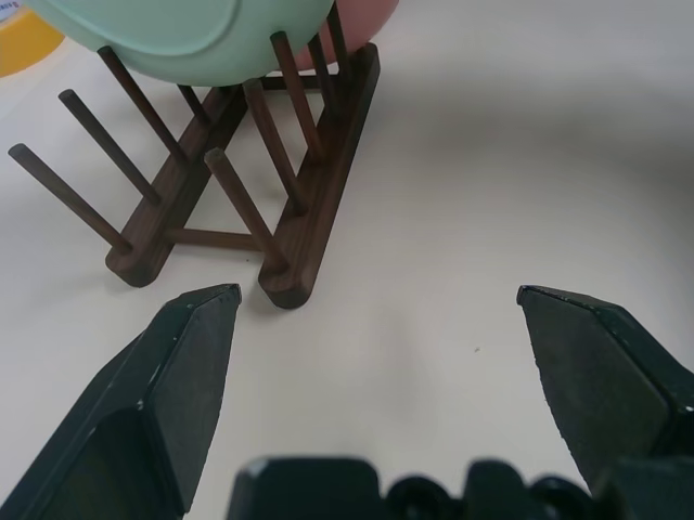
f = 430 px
Q: What's the range from the camera to the surface at [468, 92]?
A: 26.2 centimeters
Q: Is it the surface at [259, 54] or the surface at [482, 176] that's farther from the camera?
A: the surface at [482, 176]
Q: Would you say the surface at [347, 328] is behind the surface at [46, 317], depth-wise, from the camera's view? Answer yes or no.
A: no
Q: Compute the depth of the surface at [67, 59] in camera coordinates.
A: 39.7 centimeters
Q: What depth does the camera see the surface at [384, 413] at?
A: 16.7 centimeters
